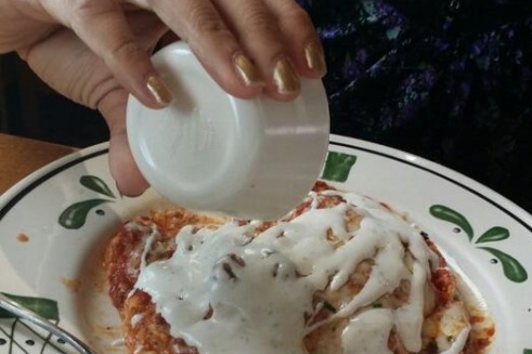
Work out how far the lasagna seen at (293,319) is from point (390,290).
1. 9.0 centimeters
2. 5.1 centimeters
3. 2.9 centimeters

2

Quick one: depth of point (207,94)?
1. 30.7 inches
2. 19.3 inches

2

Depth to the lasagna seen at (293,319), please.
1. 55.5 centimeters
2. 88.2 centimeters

1

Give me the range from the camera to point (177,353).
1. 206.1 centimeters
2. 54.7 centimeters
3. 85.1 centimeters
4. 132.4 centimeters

2

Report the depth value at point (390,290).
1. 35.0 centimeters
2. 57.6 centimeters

2

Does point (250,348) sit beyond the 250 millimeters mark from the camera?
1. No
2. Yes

2

